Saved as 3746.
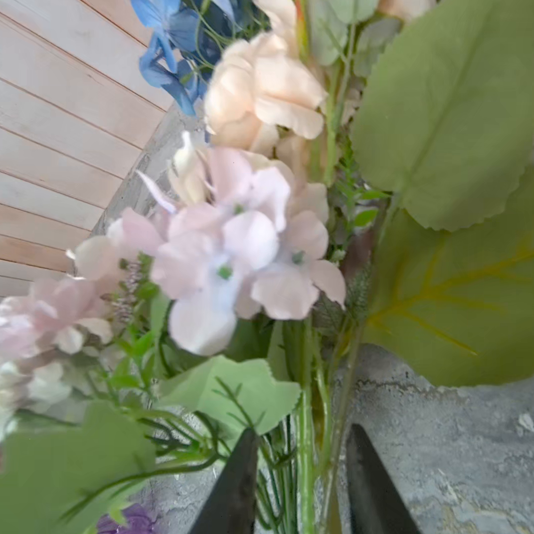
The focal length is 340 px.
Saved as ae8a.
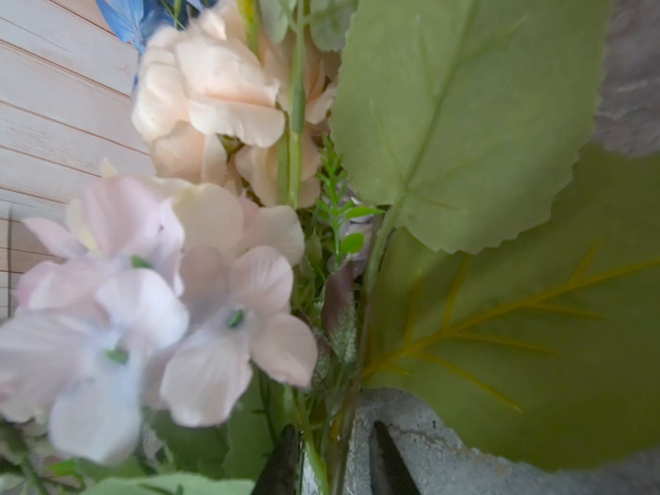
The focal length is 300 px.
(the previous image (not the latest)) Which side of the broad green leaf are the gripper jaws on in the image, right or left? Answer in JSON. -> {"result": "left"}
